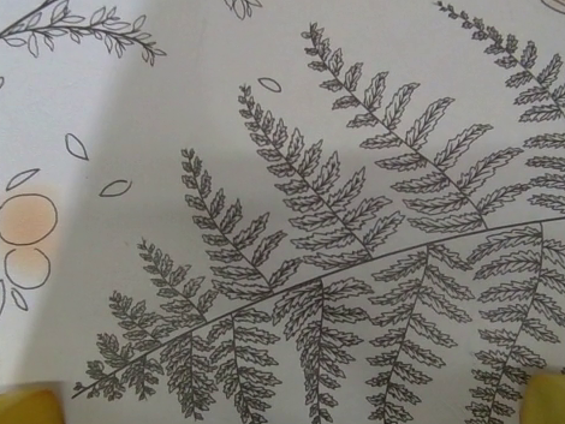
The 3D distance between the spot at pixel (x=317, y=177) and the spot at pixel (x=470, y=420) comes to 2.3in.
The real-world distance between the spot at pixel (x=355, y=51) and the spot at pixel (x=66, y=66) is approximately 2.4in.
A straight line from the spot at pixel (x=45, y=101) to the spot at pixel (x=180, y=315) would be 2.1in long.
